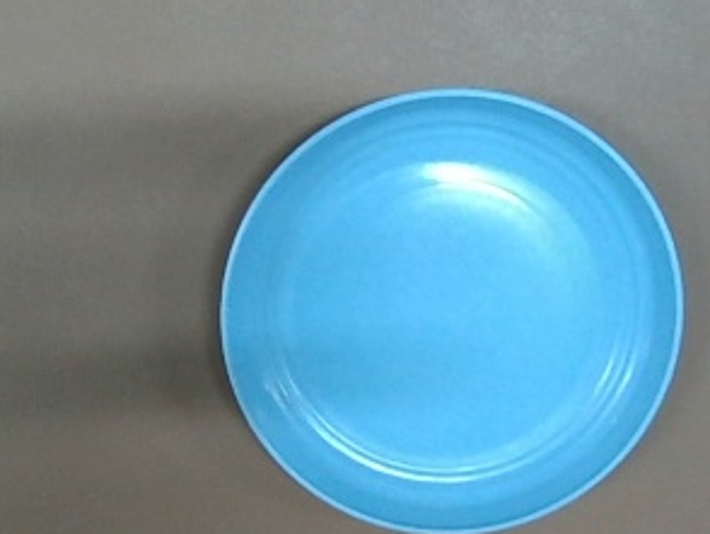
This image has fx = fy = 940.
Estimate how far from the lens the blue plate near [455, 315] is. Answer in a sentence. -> The depth of the blue plate near [455, 315] is 41.7 centimeters.
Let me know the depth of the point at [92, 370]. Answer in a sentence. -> The camera is separated from the point at [92, 370] by 43.1 centimeters.
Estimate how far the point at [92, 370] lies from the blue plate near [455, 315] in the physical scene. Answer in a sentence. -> Going straight from the blue plate near [455, 315] to the point at [92, 370] covers 16.8 centimeters.
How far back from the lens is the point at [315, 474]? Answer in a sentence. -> The estimated depth of the point at [315, 474] from the camera is 41.7 centimeters.
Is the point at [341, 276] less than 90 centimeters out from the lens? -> yep
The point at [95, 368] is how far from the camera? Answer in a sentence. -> Looking through the camera, the point at [95, 368] is about 43.1 centimeters away.
